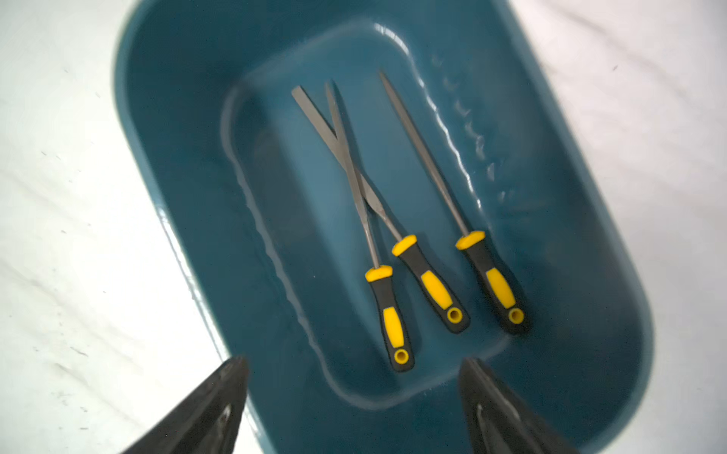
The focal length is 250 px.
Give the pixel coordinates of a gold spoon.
Gold spoon not visible

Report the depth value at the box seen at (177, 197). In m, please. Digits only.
0.12

